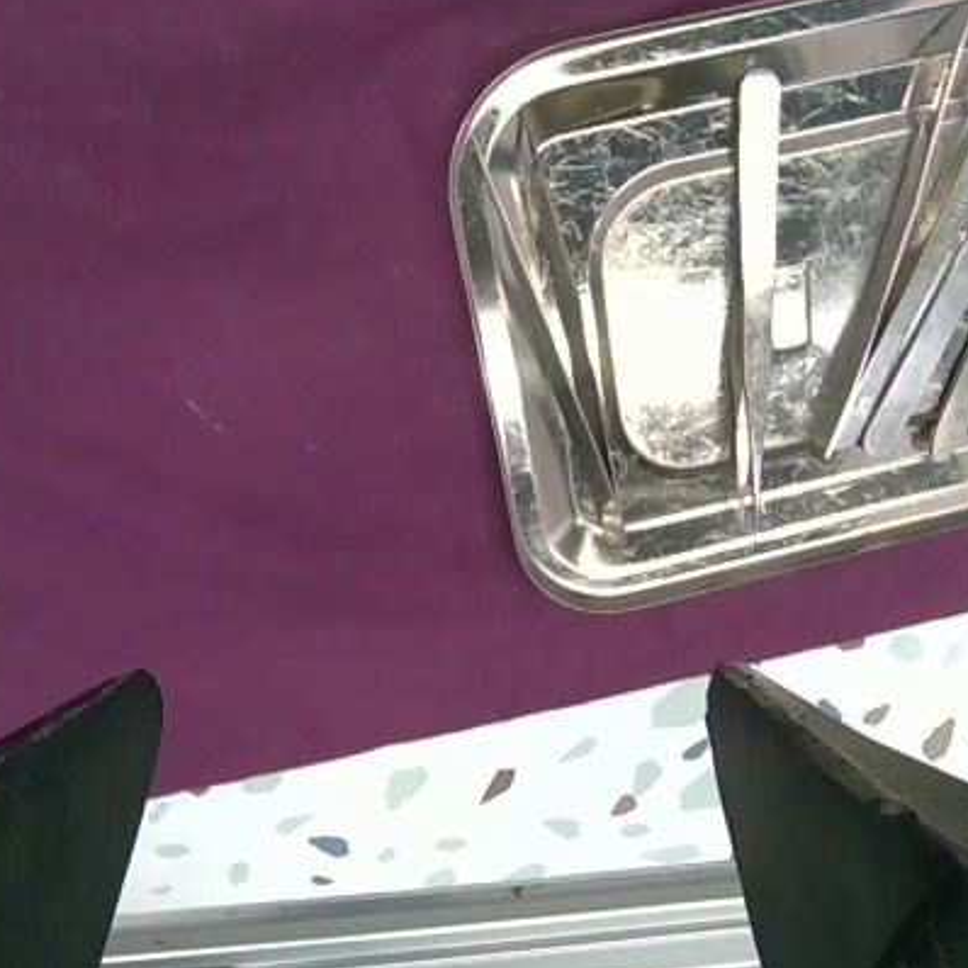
**Should the hand be moved left or right to match up with the cloth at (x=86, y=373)?**
Left.

**my fingertips and the shiny silver tray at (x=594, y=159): how far apart?**
~163 mm.

**Along the gripper's pointing direction, how far is the fingertip plane from the cloth?**
~121 mm.

